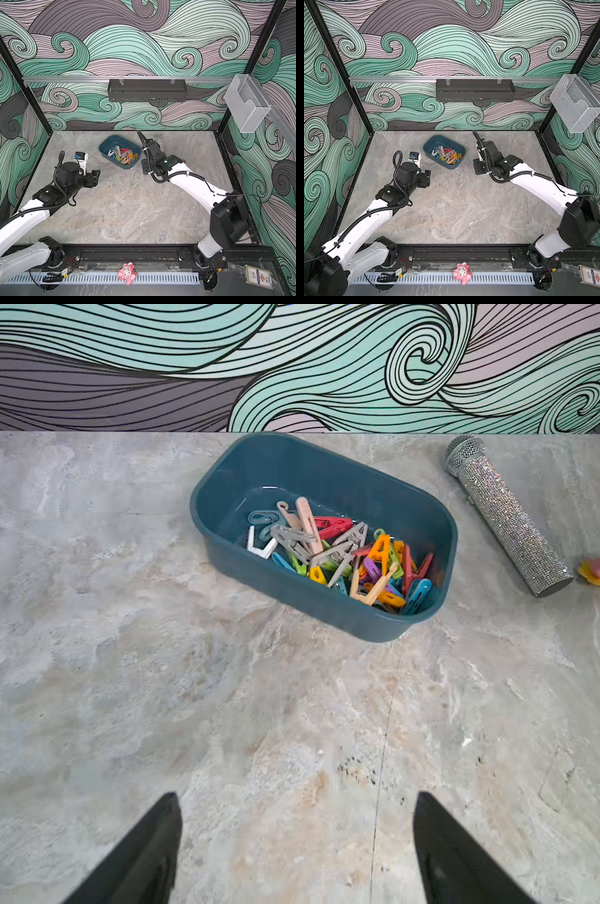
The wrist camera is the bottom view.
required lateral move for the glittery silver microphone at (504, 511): right
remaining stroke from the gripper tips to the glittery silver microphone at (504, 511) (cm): 35
